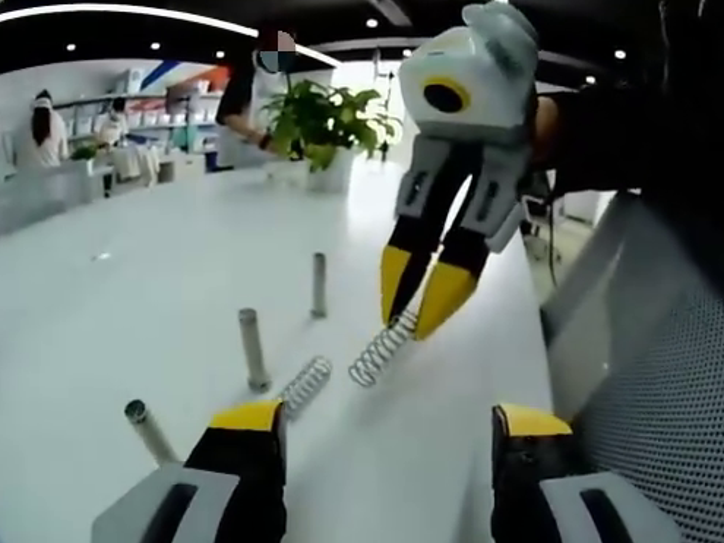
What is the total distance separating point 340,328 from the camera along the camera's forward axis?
264 millimetres

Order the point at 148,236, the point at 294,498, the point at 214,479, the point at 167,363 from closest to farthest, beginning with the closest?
the point at 214,479 < the point at 294,498 < the point at 167,363 < the point at 148,236

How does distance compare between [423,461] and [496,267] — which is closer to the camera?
[423,461]

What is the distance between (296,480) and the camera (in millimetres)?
132

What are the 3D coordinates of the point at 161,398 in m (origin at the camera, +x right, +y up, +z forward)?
(-0.139, -0.086, 0.166)

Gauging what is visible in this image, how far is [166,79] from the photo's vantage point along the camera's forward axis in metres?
3.368

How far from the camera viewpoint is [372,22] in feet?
10.972

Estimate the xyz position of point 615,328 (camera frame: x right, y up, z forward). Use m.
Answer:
(0.196, -0.048, 0.180)

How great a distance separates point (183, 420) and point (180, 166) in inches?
127.39

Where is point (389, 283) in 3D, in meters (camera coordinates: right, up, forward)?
(0.017, -0.007, 0.187)

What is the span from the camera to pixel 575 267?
0.907ft

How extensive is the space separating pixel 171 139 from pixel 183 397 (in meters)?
4.556

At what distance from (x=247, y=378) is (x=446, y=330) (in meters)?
0.173

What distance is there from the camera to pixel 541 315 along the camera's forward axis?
0.312 meters

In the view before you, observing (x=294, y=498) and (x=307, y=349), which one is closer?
(x=294, y=498)

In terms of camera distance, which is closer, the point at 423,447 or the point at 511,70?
the point at 511,70

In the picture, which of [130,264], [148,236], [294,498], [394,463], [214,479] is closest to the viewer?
[214,479]

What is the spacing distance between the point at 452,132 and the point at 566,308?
0.736ft

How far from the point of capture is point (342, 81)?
181.39 inches

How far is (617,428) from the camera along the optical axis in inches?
5.02

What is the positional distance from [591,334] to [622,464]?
13.2cm

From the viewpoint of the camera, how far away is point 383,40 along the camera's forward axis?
373.2 cm
